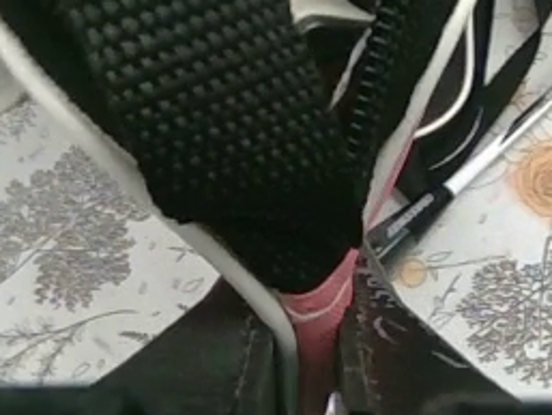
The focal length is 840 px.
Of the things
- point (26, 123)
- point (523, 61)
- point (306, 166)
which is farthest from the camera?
point (26, 123)

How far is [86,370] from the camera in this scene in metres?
0.372

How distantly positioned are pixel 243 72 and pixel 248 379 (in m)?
0.032

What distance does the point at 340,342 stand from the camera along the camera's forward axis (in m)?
0.104

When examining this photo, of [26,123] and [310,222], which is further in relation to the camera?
[26,123]

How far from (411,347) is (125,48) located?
4.5 centimetres

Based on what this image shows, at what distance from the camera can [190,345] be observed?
0.095 m

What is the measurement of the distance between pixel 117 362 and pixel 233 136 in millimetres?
305

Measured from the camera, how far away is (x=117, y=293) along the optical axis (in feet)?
1.269

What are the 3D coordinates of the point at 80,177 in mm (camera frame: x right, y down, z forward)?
(-98, -16, 426)

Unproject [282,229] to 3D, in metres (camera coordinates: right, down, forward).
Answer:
(0.001, 0.002, 0.091)

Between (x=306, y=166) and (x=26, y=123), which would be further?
(x=26, y=123)

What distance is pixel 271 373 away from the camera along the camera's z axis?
10.4 centimetres

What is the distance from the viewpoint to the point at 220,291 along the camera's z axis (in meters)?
0.113

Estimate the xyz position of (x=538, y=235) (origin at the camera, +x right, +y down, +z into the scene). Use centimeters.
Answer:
(11.2, 1.2, 35.3)

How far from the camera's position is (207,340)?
0.096 m

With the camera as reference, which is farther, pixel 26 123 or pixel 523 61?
pixel 26 123

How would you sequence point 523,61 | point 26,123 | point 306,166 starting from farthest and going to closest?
point 26,123 > point 523,61 > point 306,166

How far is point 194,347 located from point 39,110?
1.259 ft

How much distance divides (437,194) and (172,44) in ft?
0.946

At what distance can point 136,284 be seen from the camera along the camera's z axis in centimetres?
38.7

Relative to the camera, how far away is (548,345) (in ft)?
1.080
